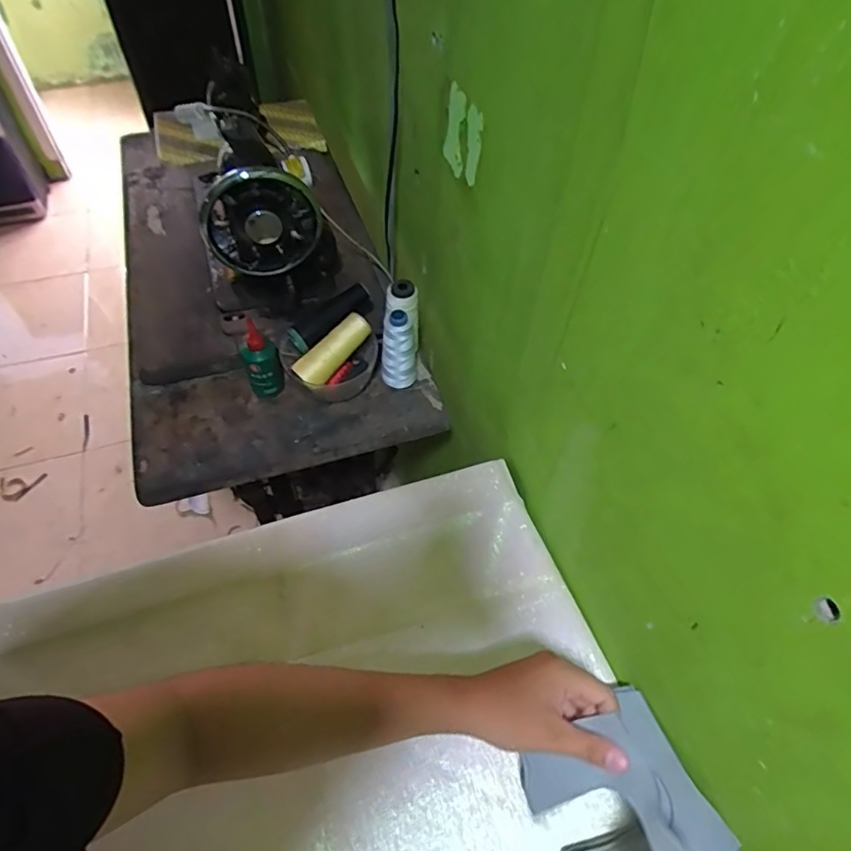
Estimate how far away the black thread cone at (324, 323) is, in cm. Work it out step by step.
Edge pixels: (289, 343), (368, 292)
Real size ≈ 12.1 cm
Size in pixels = √((368 - 289)² + (343 - 292)²) = 94 px
Focal length ≈ 550 px
Depth = focal length × real size / size in pixels = 550 × 12.1 / 94 = 70.8 cm
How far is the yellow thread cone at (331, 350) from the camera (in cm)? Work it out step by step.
Edge pixels: (302, 381), (366, 320)
Real size ≈ 11.4 cm
Size in pixels = √((366 - 302)² + (381 - 320)²) = 88 px
Depth = focal length × real size / size in pixels = 550 × 11.4 / 88 = 71.2 cm
